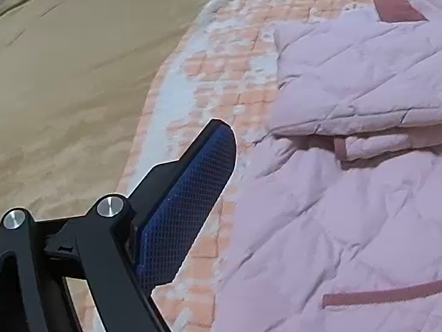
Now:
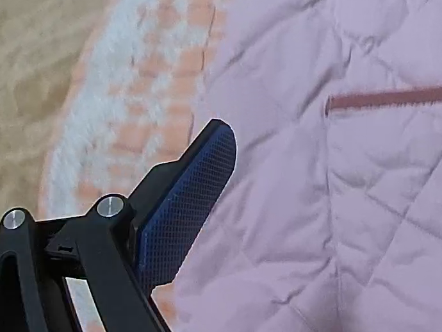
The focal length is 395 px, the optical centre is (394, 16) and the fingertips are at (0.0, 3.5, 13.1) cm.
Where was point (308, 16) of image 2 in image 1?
[303, 222]
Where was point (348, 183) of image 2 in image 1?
out of view
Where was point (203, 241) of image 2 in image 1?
out of view
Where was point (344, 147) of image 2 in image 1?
out of view
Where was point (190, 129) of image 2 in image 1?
[213, 304]
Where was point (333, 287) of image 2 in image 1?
out of view
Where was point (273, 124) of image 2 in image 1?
[282, 314]
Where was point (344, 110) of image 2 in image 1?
[336, 306]
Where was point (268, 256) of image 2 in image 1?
out of view
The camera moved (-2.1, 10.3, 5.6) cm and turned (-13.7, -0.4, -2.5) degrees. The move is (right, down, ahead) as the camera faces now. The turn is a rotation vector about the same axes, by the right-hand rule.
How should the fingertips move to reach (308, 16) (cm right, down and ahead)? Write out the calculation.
Same point in image 1: (303, 222)
Lens distortion: too large to triangulate
Depth by eye ≈ 29.5 cm
Right of the camera = (x − centre x) × depth / focal length = (308 − 394) × 29.5 / 395 = -6.4 cm
Down from the camera = (y − centre y) × depth / focal length = (16 − 16) × 29.5 / 395 = 0.0 cm
From the fingertips = (right, down, depth) − fingertips = (-6.4, 0.0, 29.5) − (0.0, 3.5, 13.1) = (-6.4, -3.5, 16.4) cm
Between the fingers? no
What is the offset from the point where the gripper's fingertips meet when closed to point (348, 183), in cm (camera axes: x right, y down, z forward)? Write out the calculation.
Same point in image 1: out of view, so can't triangulate
Depth by eye ≈ 20.6 cm
Right of the camera ≈ -2.6 cm
Down from the camera ≈ 9.4 cm
From the fingertips = (right, down, depth) − fingertips = (-2.6, 9.4, 20.6) − (0.0, 3.5, 13.1) = (-2.6, 5.9, 7.5) cm
Between the fingers? no
